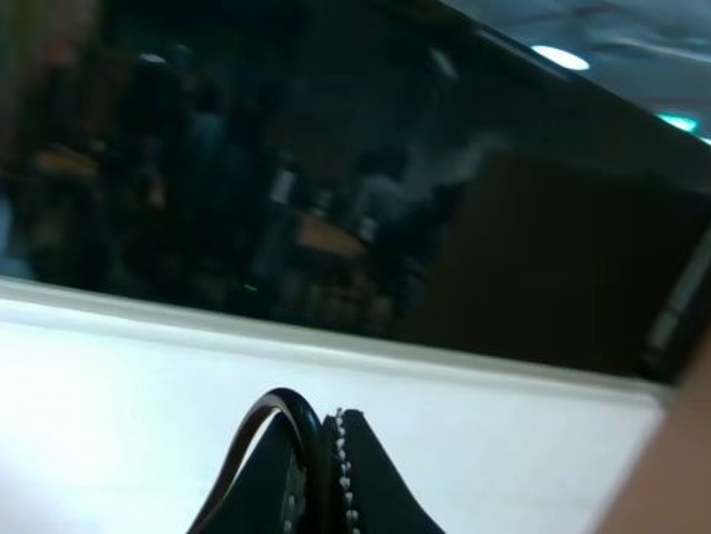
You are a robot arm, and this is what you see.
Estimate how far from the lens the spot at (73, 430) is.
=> 53.1 centimetres
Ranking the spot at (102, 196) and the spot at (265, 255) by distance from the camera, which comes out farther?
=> The spot at (265, 255)
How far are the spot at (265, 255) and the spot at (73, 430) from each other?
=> 39.9 centimetres
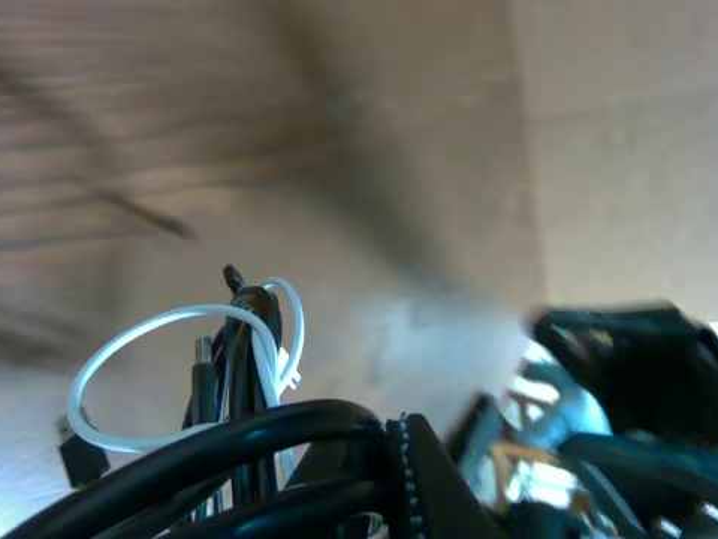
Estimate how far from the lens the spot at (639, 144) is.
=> 76.8 centimetres
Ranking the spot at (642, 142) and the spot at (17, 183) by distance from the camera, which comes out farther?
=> The spot at (642, 142)
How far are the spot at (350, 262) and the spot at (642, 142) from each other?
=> 59.8 centimetres
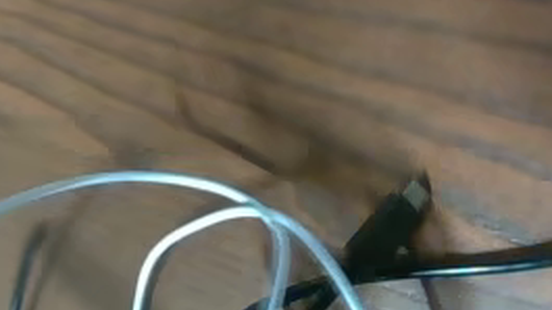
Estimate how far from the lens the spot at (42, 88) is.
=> 28.2 centimetres
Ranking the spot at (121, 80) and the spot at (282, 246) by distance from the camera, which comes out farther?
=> The spot at (121, 80)
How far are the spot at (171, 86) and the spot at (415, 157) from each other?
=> 9.3 centimetres
